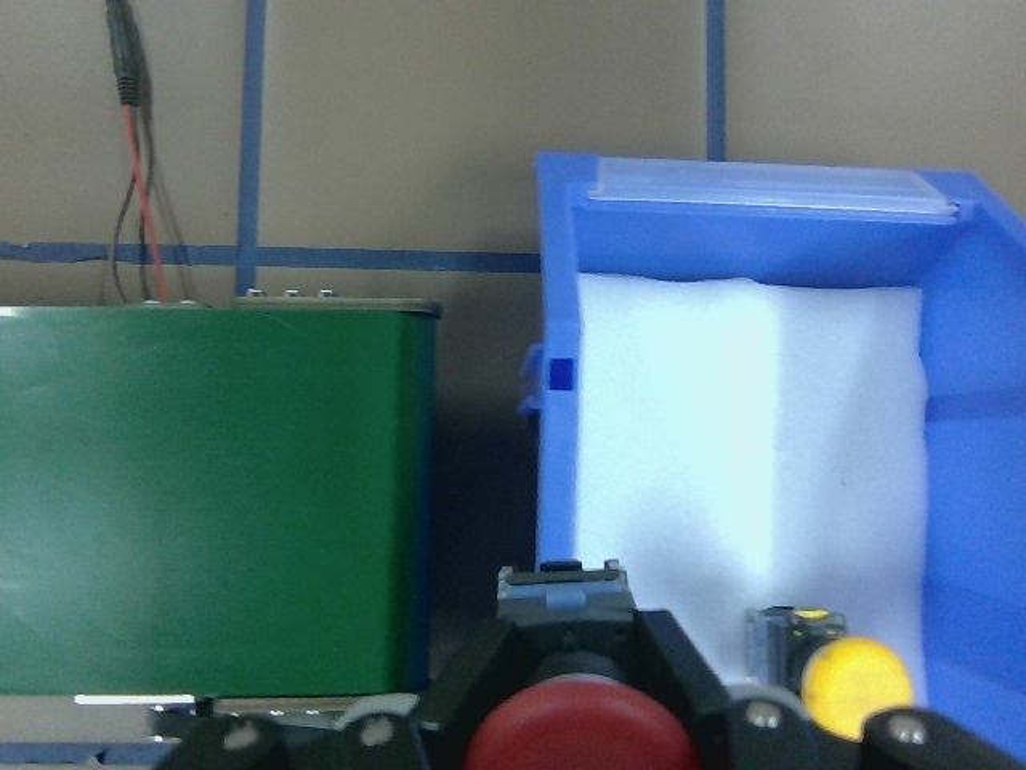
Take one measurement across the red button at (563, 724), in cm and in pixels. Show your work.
Actual span ≈ 3.2 cm
Edges: (483, 724), (678, 724)
Span in the image = 678 - 483 = 195 px
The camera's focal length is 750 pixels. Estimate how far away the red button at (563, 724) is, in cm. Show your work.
Distance = focal length · actual span / span in the image = 750 · 3.2 / 195 = 12.3 cm
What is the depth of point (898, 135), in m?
0.390
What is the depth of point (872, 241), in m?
0.327
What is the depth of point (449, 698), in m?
0.120
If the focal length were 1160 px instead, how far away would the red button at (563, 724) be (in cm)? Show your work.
Distance = focal length · actual span / span in the image = 1160 · 3.2 / 195 = 19.0 cm
